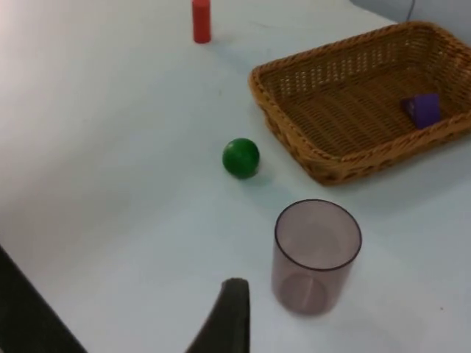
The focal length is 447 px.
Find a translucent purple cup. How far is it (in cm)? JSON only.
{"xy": [316, 254], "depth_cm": 41.3}
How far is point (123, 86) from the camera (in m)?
0.640
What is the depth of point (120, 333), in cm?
40.5
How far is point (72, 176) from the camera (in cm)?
52.8
